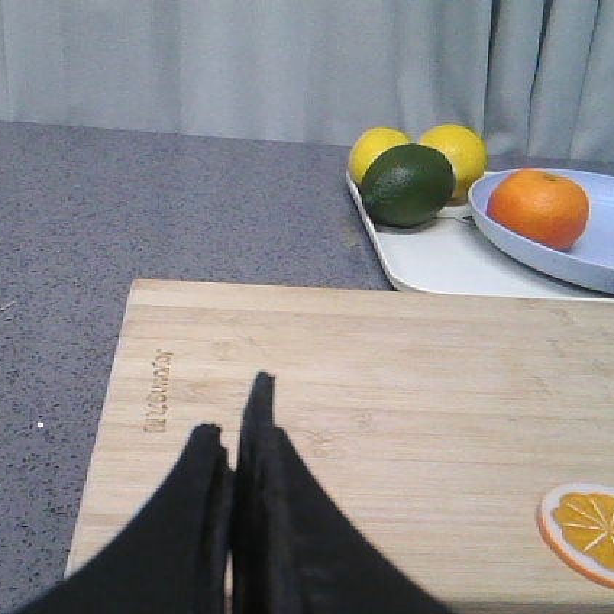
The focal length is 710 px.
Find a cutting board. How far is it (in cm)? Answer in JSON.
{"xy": [436, 411], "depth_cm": 36.3}
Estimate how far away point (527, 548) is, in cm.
29.0
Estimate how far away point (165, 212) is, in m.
0.607
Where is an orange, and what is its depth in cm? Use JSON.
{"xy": [539, 203], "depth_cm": 54.0}
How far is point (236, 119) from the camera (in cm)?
80.0
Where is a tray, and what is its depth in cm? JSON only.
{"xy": [442, 257], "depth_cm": 56.7}
